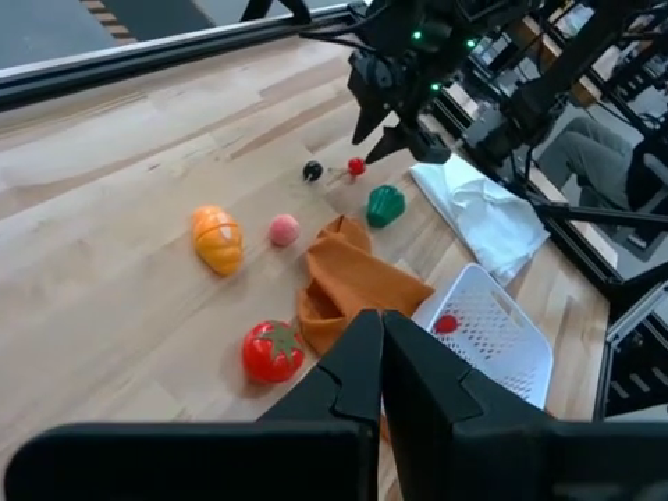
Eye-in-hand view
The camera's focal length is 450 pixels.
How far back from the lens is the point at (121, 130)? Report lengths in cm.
about 46.4 cm
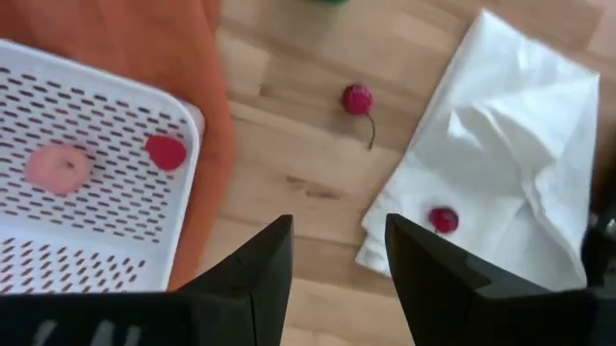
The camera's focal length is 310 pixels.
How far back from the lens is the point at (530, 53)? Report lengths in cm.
about 25.1 cm
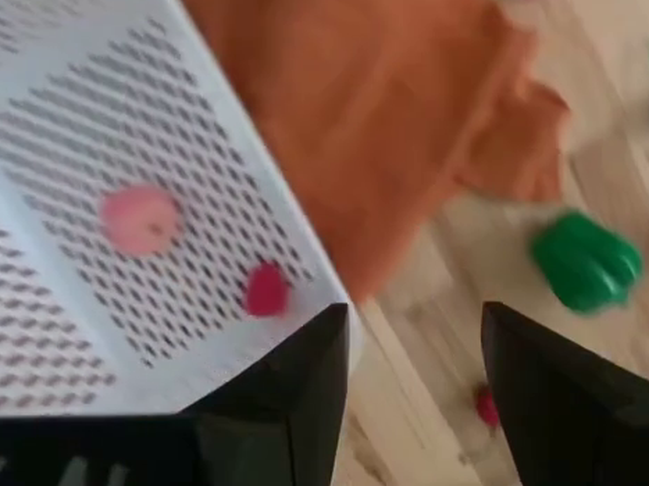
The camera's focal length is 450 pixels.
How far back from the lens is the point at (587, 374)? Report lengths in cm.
about 6.4 cm
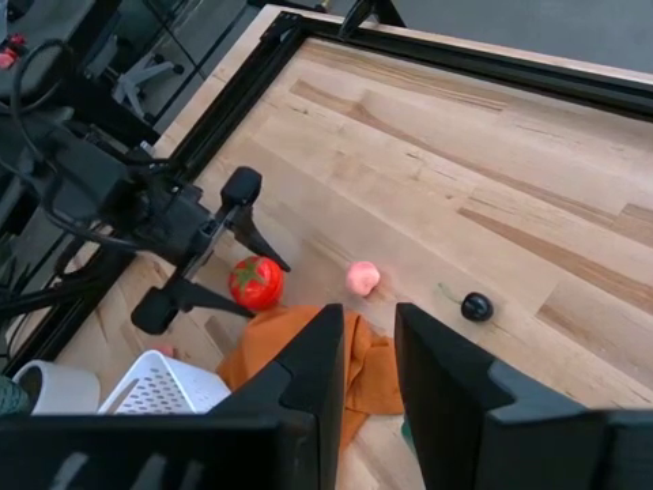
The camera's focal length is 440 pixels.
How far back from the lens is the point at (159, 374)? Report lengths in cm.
about 43.1 cm
